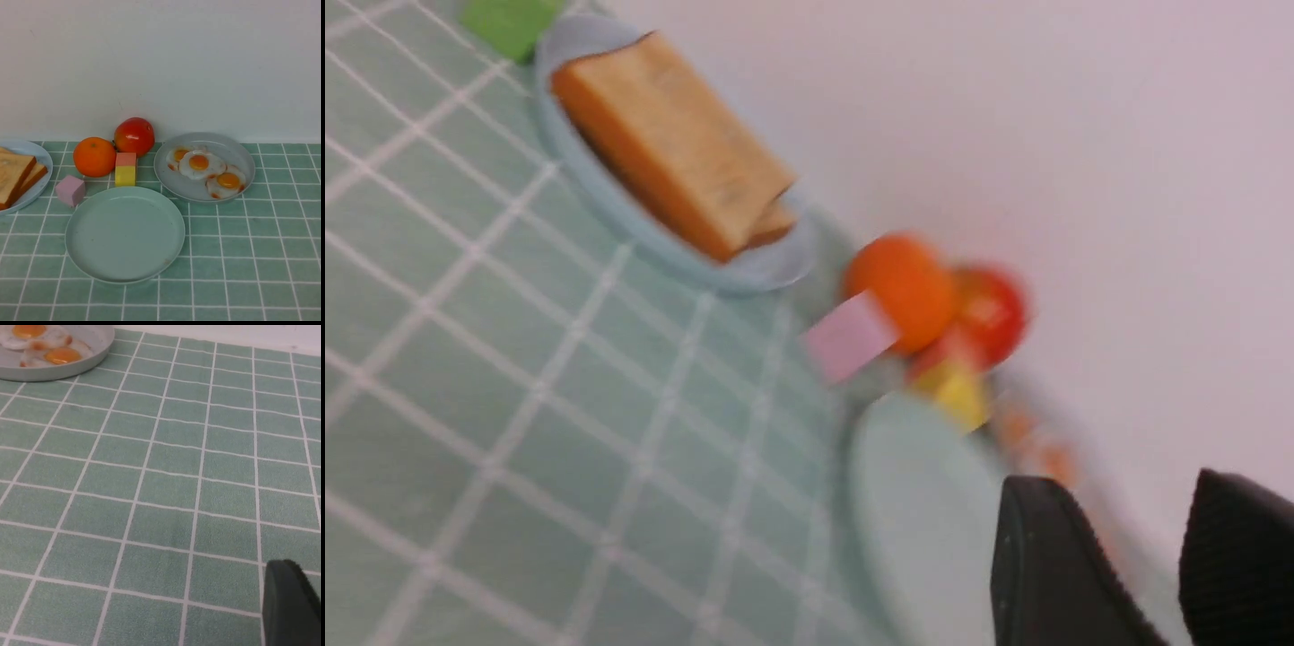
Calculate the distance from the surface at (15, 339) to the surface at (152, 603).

Around 37.7cm

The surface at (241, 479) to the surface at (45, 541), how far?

Around 16.7cm

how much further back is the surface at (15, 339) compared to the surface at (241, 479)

Around 14.1cm

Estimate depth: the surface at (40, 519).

Around 29.4cm

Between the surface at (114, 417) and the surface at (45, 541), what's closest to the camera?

The surface at (45, 541)

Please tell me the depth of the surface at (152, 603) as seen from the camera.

Around 25.1cm

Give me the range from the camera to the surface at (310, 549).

Around 29.3cm

